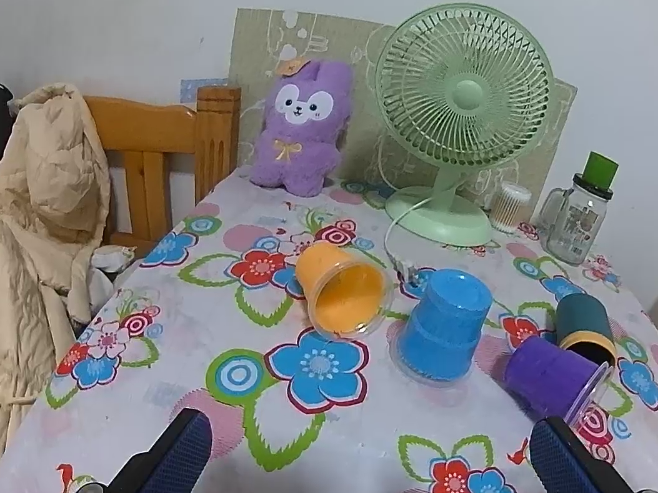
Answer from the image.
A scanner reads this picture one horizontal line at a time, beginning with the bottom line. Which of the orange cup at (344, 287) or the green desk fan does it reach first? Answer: the orange cup
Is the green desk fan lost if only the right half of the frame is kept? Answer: no
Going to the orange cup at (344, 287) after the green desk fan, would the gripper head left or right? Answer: left
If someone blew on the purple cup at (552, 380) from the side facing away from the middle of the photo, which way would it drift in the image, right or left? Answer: left
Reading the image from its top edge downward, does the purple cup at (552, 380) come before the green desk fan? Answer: no
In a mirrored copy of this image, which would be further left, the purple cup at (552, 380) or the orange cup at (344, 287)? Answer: the purple cup
